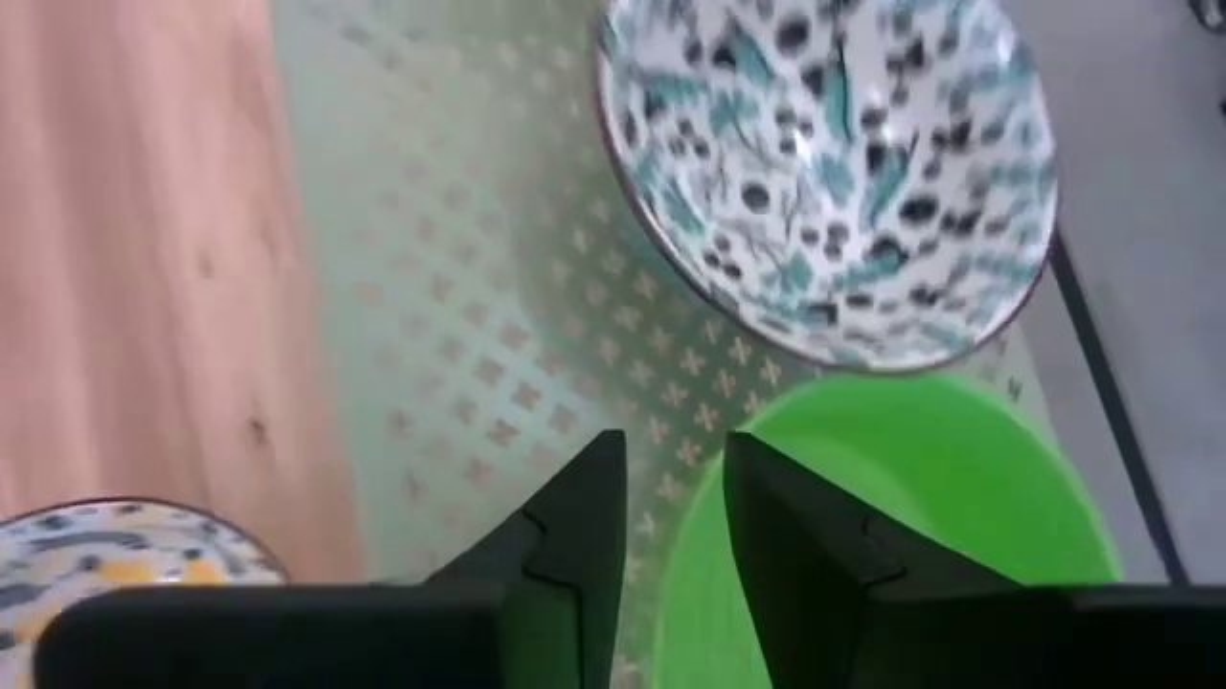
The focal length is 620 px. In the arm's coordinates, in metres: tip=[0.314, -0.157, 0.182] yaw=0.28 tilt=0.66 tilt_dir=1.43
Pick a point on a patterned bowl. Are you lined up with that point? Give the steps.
Patterned bowl: at (83, 548)
Going straight down, the gripper lands at: (514, 483)
Gap right in the picture ≈ -0.151 m
Gap up in the picture ≈ -0.024 m
Picture right, in the arm's axes = (cos(yaw), sin(yaw)) = (cos(0.28), sin(0.28)) = (0.961, 0.276)
Picture up, in the arm's axes = (-sin(yaw), cos(yaw)) = (-0.276, 0.961)
Move = gap right · picture right + gap up · picture up = -0.151 · (0.961, 0.276) + (-0.024) · (-0.276, 0.961) = (-0.138, -0.065) m
New position = tip + move = (0.314, -0.157) + (-0.138, -0.065) = (0.176, -0.222) m
Distance to move = √((-0.138)² + (-0.065)²) = 0.153 m
Lined up (within 0.02 m)? 0.153 ≥ 0.02, so no
